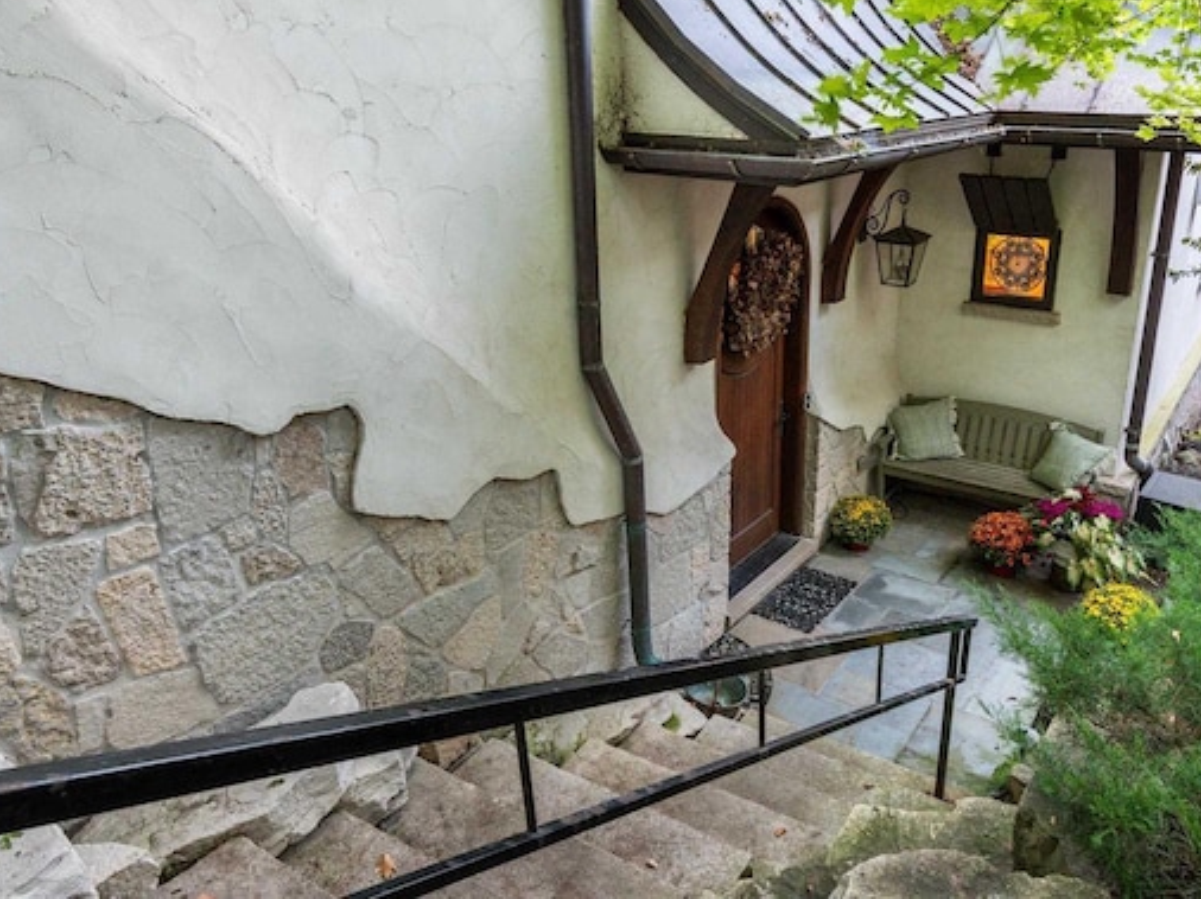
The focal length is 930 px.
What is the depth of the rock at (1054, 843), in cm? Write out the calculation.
Opposite edges: (1033, 787), (1033, 874)
Actual size ≈ 19.6 cm
Size in pixels = 874 - 787 = 87 px
Distance = focal length × actual size / size in pixels = 930 × 19.6 / 87 = 209.5 cm
